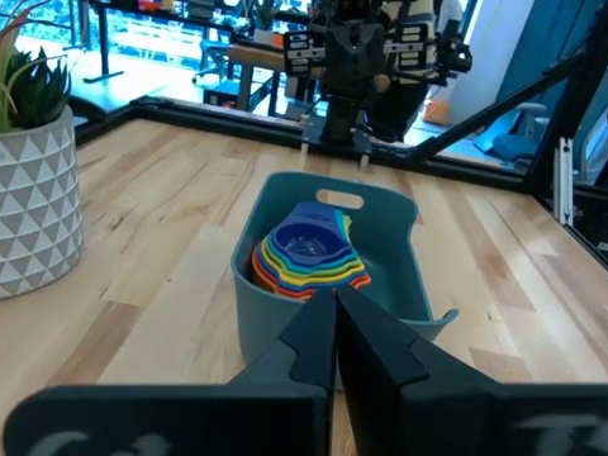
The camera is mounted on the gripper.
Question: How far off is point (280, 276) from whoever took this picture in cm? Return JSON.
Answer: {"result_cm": 27.4}

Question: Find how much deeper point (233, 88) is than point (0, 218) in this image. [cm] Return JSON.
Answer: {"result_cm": 212.2}

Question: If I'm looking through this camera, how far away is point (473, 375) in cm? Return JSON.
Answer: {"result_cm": 6.1}

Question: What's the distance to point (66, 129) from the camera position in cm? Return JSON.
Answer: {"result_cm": 30.0}

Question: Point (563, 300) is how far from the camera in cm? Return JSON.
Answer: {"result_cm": 44.5}

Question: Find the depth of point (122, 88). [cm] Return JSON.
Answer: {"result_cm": 304.4}

